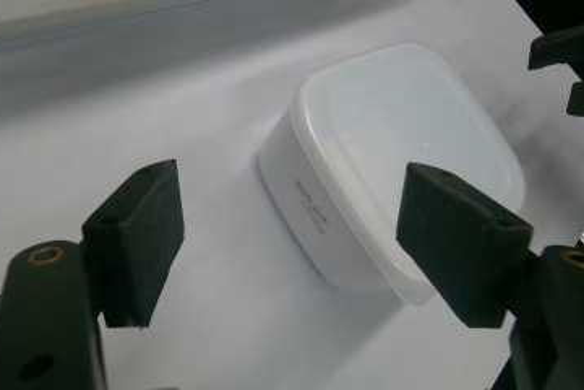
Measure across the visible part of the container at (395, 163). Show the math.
Physical span ≈ 13.1 cm
Opposite edges: (299, 239), (479, 106)
Apparent span = √((479 − 299)² + (239 − 106)²) = 224 px
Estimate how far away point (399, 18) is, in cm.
32.1
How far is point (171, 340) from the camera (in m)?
0.157
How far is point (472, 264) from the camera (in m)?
0.078
